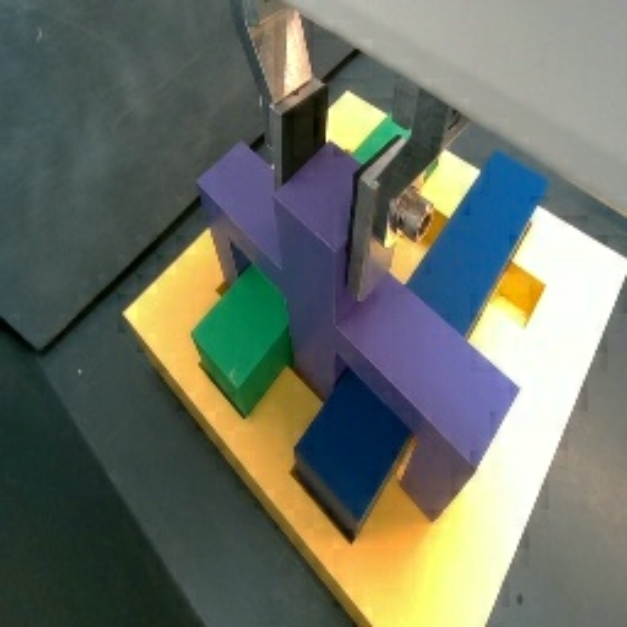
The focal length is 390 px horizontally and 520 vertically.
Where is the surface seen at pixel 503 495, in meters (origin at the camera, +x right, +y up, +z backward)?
(0.096, -0.066, -0.185)

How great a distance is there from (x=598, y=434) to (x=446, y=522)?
0.467 ft

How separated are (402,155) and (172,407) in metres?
0.22

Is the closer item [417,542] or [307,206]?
[307,206]

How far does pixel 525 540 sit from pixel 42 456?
0.921ft

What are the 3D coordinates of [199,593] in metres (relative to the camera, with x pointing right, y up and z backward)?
(-0.062, -0.121, -0.221)

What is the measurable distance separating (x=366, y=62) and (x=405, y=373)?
0.40 metres

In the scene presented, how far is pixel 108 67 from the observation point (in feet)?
1.02

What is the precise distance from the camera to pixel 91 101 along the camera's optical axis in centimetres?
30.4

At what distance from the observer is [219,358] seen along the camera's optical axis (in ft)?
0.64

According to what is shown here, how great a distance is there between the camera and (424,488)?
0.17m

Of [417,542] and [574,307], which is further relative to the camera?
[574,307]

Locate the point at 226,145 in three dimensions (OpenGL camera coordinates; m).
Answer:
(-0.076, 0.122, -0.366)

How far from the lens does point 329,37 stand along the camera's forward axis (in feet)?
1.41

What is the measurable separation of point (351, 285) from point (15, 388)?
0.23m

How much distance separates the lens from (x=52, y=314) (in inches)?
11.61

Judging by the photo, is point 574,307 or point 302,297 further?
point 574,307

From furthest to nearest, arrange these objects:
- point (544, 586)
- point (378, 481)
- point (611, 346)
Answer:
point (611, 346)
point (544, 586)
point (378, 481)

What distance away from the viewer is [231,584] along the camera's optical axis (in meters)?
0.22

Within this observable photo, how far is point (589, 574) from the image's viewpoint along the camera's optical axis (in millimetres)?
216

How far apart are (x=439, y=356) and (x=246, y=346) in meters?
0.10

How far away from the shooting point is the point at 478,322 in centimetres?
22.8

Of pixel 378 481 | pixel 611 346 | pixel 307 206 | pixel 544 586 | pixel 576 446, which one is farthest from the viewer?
pixel 611 346
